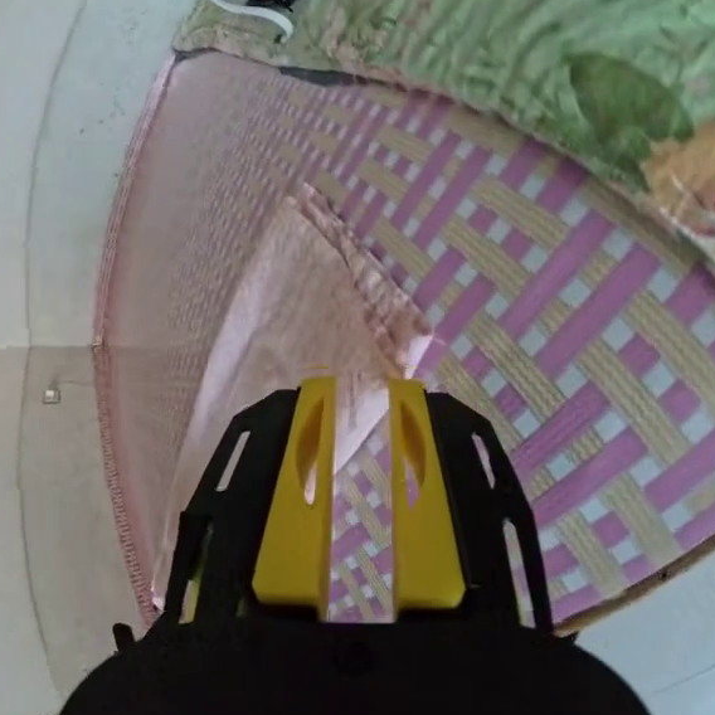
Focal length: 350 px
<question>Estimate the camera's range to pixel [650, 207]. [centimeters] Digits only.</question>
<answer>10</answer>
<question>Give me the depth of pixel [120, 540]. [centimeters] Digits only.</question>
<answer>140</answer>
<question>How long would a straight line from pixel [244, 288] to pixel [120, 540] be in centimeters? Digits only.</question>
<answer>177</answer>
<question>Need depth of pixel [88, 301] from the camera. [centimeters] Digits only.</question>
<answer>177</answer>
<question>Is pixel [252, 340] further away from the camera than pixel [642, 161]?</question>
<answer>yes</answer>
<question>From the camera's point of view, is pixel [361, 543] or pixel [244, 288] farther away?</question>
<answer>pixel [244, 288]</answer>
